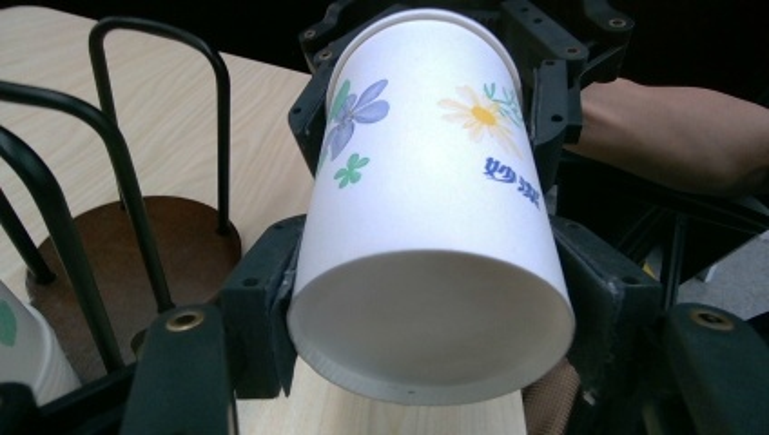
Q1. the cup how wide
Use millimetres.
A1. Roughly 49 mm

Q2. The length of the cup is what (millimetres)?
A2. Roughly 100 mm

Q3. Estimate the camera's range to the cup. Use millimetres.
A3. Roughly 65 mm

